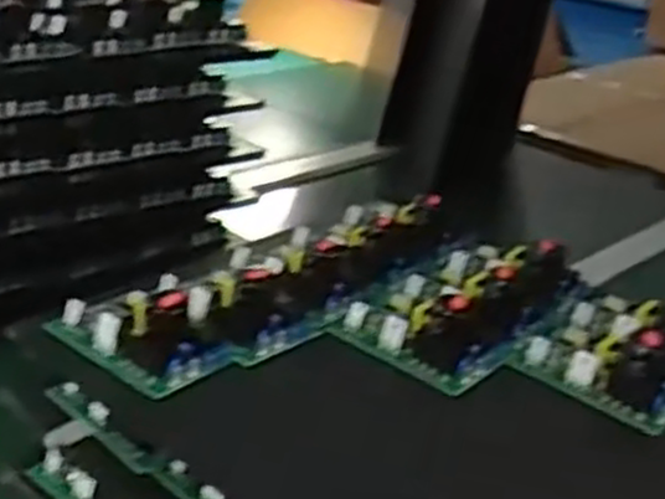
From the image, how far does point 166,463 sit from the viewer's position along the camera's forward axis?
1.875ft

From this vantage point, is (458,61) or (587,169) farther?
(587,169)

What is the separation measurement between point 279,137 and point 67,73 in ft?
2.86

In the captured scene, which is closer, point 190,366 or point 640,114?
point 190,366

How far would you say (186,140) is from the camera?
3.153 ft

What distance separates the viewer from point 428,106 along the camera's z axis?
51.20 inches

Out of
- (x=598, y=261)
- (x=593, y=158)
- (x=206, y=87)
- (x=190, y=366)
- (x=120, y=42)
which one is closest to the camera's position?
(x=190, y=366)

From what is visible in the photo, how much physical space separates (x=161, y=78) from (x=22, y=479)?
432mm

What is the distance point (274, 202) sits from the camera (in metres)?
1.36

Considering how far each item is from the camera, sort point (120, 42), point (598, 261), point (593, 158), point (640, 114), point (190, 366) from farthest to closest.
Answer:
point (640, 114) > point (593, 158) > point (598, 261) > point (120, 42) > point (190, 366)

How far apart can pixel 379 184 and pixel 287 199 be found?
13.7 cm

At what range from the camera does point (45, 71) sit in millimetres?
831

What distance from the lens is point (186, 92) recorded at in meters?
0.94

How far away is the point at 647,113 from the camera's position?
6.694 ft

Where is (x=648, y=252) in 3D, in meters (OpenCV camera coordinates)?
(0.398, 0.004, 1.169)

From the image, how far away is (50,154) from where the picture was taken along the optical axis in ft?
2.84

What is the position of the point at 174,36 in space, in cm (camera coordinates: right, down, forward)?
(-15.1, -20.3, 88.8)

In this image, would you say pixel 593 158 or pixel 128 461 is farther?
pixel 593 158

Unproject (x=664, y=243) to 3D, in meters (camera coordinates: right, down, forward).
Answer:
(0.421, -0.007, 1.176)

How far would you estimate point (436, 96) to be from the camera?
1269 millimetres

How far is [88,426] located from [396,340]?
0.21m

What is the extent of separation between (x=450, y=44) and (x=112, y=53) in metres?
0.53

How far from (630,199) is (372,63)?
1.822 ft
